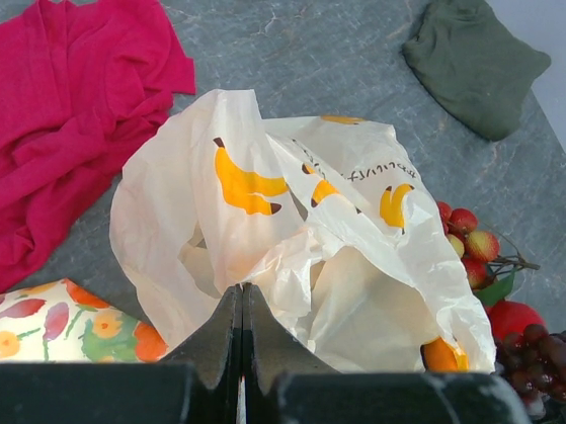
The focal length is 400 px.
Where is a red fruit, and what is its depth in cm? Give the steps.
Location: (483, 247)
Edge pixels: (466, 246), (499, 246)
Size in the image = 499 - 466 = 33 px
Physical size ~ 3.9 cm
Depth = focal length * physical size / size in the image = 400 * 3.9 / 33 = 47.3 cm
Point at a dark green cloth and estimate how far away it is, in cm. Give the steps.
Location: (479, 71)
Edge pixels: (423, 19), (521, 103)
Size in the image = sqrt((521 - 423)**2 + (103 - 19)**2) = 129 px
Physical size ~ 21.5 cm
Depth = focal length * physical size / size in the image = 400 * 21.5 / 129 = 66.7 cm
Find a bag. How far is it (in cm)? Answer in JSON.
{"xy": [313, 209], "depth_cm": 26.9}
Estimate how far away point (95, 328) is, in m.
0.354
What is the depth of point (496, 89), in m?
0.629
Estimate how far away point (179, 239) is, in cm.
19.4
